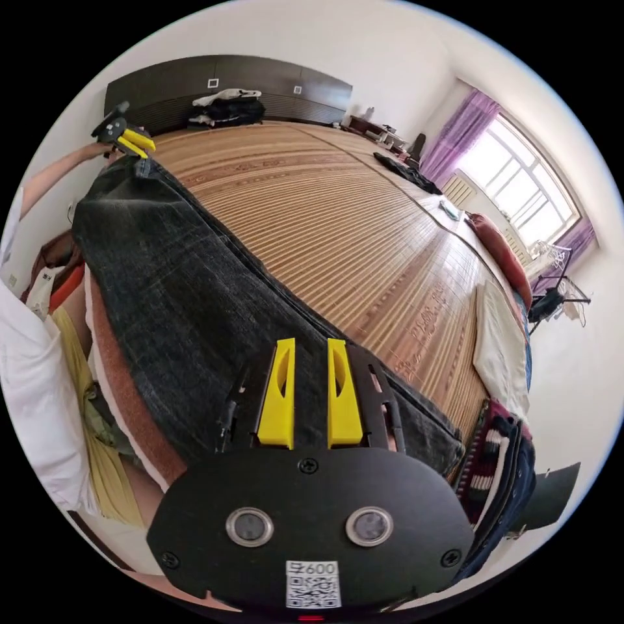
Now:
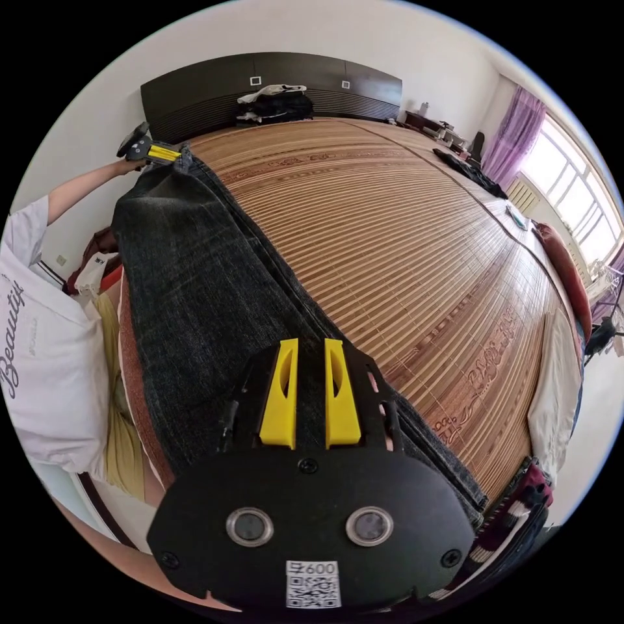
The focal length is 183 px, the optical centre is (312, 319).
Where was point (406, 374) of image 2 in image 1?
[362, 334]
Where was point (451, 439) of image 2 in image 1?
[409, 378]
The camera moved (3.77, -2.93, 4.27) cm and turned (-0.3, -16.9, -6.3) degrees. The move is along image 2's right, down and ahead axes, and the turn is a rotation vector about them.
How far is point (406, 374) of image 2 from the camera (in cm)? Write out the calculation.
Same point in image 1: (362, 334)
Lens distortion: too large to triangulate
Estimated depth ≈ 18.0 cm
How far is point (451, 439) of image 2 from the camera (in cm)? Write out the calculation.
Same point in image 1: (409, 378)
Lens distortion: too large to triangulate
Estimated depth ≈ 14.9 cm
